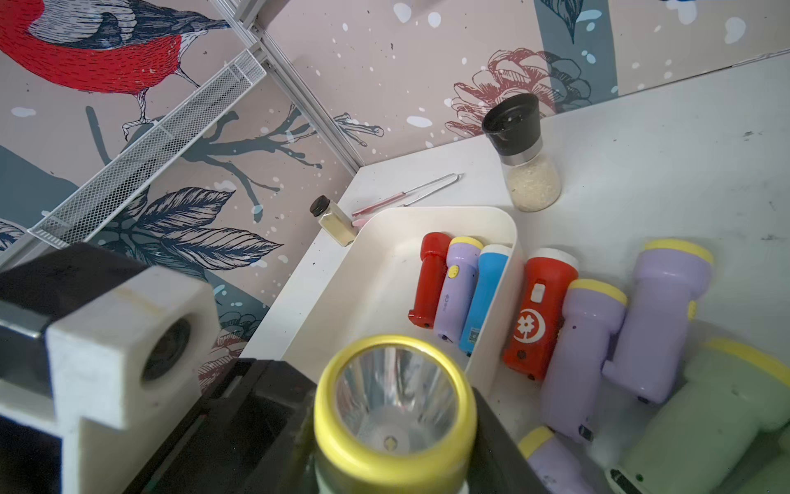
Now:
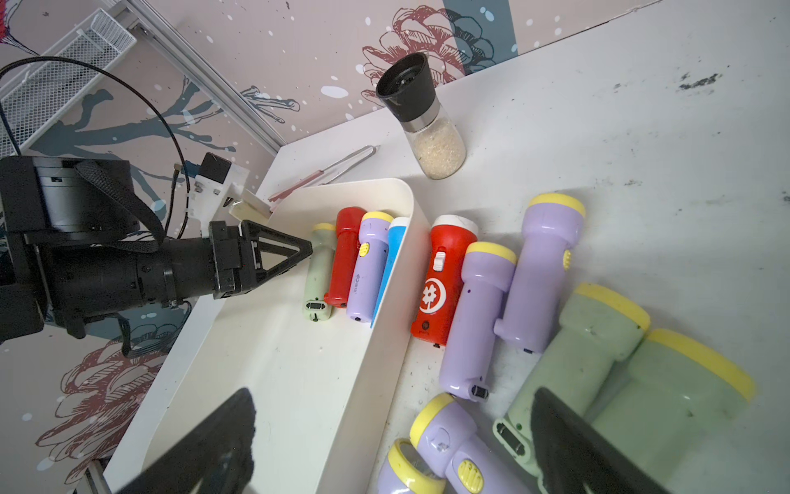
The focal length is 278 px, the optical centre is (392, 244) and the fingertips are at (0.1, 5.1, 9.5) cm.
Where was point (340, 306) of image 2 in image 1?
[425, 324]
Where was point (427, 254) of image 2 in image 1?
[522, 283]
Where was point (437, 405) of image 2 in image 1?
[538, 438]
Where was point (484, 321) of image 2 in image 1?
[594, 362]
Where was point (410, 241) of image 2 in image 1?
[510, 270]
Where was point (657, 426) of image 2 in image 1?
out of view
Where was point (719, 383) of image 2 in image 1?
out of view
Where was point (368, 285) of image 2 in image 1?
[457, 306]
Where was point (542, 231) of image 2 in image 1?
[663, 277]
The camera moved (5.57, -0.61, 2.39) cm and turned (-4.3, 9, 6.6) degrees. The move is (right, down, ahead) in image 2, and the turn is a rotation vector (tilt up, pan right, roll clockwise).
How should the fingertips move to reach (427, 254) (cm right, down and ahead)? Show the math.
Match in image 1: (522, 283)
Lens distortion: small
With the camera's turn undone = (522, 283) rotated by (4.3, -9, -6.6) degrees = (474, 248)
Disparity in x = 474 - 427 = 47 px
Pixels from centre = 474 - 392 = 82 px
Depth = (focal length * move right - pixels from centre * move ahead) / disparity = (278 * 5.57 - 82 * 2.39) / 47 = (1548.46 - 195.98) / 47 = 1352.48 / 47 = 28.8 cm
Right of the camera = (x - centre x) * depth / focal length = (427 - 392) * 28.8 / 278 = 3.6 cm
Down from the camera = (y - centre y) * depth / focal length = (254 - 244) * 28.8 / 278 = 1.0 cm
Offset = (right, down, depth) - fingertips = (3.6, 1.0, 28.8) - (0.1, 5.1, 9.5) = (3.5, -4.1, 19.3) cm
Between the fingers? no
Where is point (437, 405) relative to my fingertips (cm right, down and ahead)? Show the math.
Match in image 1: (538, 438)
Lens distortion: small
With the camera's turn undone = (538, 438) rotated by (4.3, -9, -6.6) degrees = (499, 383)
Disparity in x = 499 - 437 = 62 px
Pixels from centre = 499 - 392 = 107 px
Depth = (focal length * move right - pixels from centre * move ahead) / disparity = (278 * 5.57 - 107 * 2.39) / 62 = (1548.46 - 255.73) / 62 = 1292.73 / 62 = 20.9 cm
Right of the camera: about 3.4 cm
Down from the camera: about 11.4 cm
Offset = (right, down, depth) - fingertips = (3.4, 11.4, 20.9) - (0.1, 5.1, 9.5) = (3.3, 6.3, 11.4) cm
Between the fingers? no
